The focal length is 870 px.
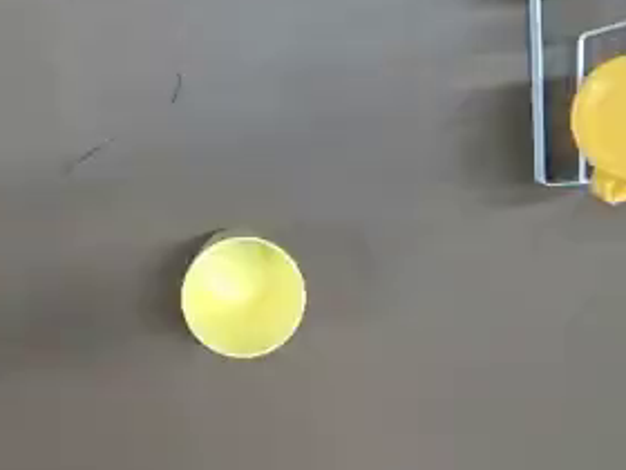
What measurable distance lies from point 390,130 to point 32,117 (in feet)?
0.81

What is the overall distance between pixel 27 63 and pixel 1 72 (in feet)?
0.06

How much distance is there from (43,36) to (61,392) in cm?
25.6

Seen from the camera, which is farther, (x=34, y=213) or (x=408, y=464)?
(x=408, y=464)

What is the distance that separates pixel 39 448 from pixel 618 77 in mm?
456

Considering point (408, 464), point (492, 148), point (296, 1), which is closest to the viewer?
point (296, 1)

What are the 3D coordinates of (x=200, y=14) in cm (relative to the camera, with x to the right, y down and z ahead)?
(-7.7, -15.0, 57.6)

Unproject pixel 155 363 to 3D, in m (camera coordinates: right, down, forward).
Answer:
(-0.115, 0.093, 0.623)

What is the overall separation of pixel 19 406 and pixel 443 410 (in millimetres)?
310

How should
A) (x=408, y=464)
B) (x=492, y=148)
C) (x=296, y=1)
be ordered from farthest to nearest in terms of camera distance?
(x=408, y=464) → (x=492, y=148) → (x=296, y=1)

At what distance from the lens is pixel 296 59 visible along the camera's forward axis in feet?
1.94

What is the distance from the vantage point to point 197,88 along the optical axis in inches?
23.07

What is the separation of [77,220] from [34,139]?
0.06 meters

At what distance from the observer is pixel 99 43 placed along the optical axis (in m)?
0.57

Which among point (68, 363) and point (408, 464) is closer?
point (68, 363)

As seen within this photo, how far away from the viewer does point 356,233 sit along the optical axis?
2.044 feet

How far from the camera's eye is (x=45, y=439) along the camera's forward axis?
62.3cm

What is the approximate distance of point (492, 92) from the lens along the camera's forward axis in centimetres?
61.6

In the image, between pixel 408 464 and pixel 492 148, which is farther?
pixel 408 464

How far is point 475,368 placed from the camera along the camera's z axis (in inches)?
25.84

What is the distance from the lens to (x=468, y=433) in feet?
2.19

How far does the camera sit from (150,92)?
0.58 metres

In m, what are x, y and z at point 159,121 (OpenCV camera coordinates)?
(-0.106, -0.078, 0.587)
